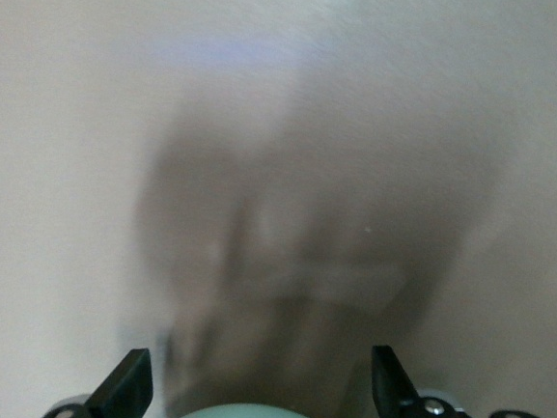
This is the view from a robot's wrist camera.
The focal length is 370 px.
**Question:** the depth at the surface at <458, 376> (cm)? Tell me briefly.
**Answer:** The range from the camera to the surface at <458, 376> is 15 cm.

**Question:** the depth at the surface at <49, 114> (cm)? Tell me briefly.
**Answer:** The range from the camera to the surface at <49, 114> is 14 cm.

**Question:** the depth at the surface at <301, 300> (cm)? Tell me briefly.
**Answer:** The range from the camera to the surface at <301, 300> is 15 cm.

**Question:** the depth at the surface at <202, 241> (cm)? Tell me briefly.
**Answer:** The range from the camera to the surface at <202, 241> is 15 cm.

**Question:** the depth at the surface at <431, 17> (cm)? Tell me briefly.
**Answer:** The range from the camera to the surface at <431, 17> is 11 cm.

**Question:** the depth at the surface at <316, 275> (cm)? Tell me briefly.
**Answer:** The range from the camera to the surface at <316, 275> is 14 cm.

